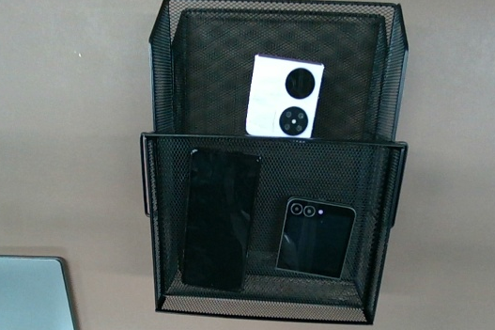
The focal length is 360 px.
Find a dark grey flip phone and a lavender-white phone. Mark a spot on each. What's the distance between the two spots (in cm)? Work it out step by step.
Dark grey flip phone: at (316, 238), depth ≈ 38.3 cm
Lavender-white phone: at (285, 96), depth ≈ 39.3 cm
Offset across the image ≈ 15.6 cm
Depth offset = 39.3 − 38.3 = 1.0 cm
Distance = √(offset across the image² + depth offset²) = √(15.6² + 1.0²) = 15.6 cm
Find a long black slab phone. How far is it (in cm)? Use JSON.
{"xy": [219, 218], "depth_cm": 38.3}
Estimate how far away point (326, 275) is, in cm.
39.6
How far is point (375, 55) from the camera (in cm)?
44.7
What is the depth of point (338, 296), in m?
0.45
